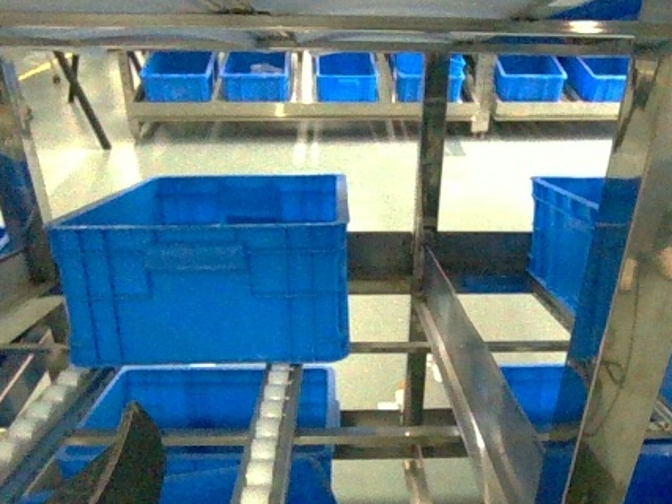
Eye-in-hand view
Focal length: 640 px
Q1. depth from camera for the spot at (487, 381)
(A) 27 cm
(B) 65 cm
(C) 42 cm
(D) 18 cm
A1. (B) 65 cm

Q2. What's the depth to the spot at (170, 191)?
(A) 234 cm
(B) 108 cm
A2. (B) 108 cm

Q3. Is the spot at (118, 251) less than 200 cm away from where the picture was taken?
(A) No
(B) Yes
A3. (B) Yes

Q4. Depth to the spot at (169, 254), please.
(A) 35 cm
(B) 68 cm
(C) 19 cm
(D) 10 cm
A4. (B) 68 cm

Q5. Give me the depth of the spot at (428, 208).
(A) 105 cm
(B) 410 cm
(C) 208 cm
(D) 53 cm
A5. (A) 105 cm

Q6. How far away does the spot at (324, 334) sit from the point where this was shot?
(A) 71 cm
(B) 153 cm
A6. (A) 71 cm

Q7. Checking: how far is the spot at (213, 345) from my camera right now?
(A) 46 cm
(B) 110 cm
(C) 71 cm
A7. (C) 71 cm

